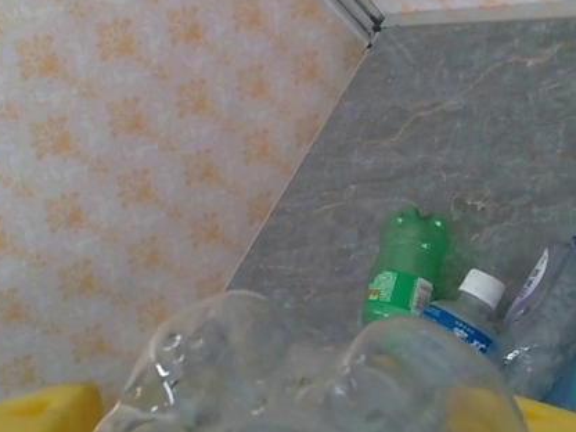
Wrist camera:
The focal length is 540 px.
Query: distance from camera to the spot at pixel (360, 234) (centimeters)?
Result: 60.7 centimeters
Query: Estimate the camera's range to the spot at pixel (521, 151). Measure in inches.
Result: 20.1 inches
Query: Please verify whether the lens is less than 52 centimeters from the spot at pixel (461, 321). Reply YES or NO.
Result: YES
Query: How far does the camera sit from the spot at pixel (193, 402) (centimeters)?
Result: 7.6 centimeters
